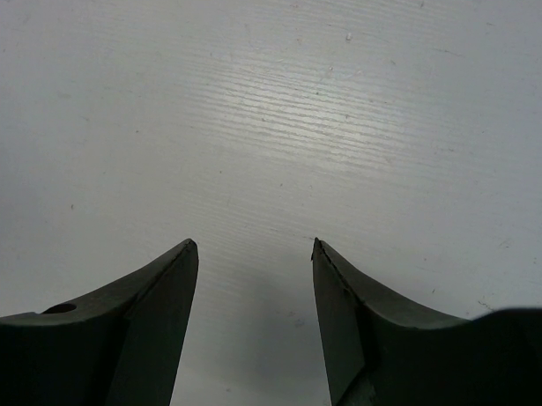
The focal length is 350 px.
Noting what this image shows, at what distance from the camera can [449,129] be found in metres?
0.21

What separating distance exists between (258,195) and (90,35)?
162mm

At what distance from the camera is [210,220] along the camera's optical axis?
0.23 metres

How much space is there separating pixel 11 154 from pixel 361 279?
26.7cm

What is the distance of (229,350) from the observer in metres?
0.23

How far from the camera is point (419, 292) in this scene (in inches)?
8.44

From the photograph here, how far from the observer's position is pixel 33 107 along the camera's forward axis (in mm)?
244

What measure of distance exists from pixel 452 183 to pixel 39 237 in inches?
11.17

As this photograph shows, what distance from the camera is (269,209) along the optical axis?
0.23 metres

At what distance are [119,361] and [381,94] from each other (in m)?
0.20

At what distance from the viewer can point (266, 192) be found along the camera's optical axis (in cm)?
22.5

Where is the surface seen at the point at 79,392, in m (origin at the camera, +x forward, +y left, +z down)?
(0.061, 0.035, 0.034)

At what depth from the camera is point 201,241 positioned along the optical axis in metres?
0.23

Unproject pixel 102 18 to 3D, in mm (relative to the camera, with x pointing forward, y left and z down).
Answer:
(237, 116, -127)

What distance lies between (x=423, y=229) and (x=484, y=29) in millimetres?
125

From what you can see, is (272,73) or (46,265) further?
(46,265)

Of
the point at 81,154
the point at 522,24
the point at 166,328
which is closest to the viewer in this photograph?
the point at 166,328

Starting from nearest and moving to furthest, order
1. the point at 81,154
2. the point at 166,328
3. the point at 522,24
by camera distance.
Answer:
the point at 166,328 → the point at 522,24 → the point at 81,154

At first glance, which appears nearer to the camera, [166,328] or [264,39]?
[166,328]

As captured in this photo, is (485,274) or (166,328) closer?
(166,328)

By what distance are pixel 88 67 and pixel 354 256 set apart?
22.2 cm

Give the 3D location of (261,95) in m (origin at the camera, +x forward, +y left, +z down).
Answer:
(0.224, 0.006, -0.069)

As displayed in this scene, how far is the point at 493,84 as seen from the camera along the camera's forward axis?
20.7 centimetres
